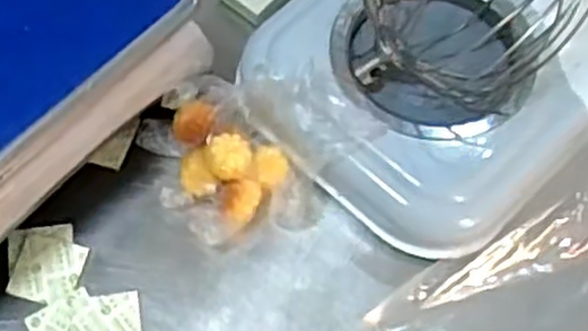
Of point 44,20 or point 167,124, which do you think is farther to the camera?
point 167,124

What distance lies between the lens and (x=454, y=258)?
0.55m

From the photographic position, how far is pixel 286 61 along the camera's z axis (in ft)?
1.87

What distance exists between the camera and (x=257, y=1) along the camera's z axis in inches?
24.76

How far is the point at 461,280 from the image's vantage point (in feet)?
1.79

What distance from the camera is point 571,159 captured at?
56.3cm

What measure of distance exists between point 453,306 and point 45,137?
0.928ft

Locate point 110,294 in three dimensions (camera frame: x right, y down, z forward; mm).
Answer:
(-125, 87, 538)

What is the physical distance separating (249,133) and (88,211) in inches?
5.09

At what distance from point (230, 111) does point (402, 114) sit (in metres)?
0.12

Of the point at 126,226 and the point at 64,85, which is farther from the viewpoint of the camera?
the point at 126,226

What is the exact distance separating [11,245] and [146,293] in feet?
0.33

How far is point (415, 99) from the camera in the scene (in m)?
0.58

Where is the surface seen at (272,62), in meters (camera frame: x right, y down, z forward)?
(-0.016, -0.072, 0.570)

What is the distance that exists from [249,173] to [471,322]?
175mm

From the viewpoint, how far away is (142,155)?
58.9 centimetres

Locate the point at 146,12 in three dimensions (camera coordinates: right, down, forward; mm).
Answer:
(-93, -96, 505)

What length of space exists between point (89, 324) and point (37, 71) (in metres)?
0.17

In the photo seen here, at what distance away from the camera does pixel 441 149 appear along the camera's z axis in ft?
1.82

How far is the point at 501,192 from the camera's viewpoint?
554 mm

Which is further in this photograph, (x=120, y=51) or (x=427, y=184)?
(x=427, y=184)
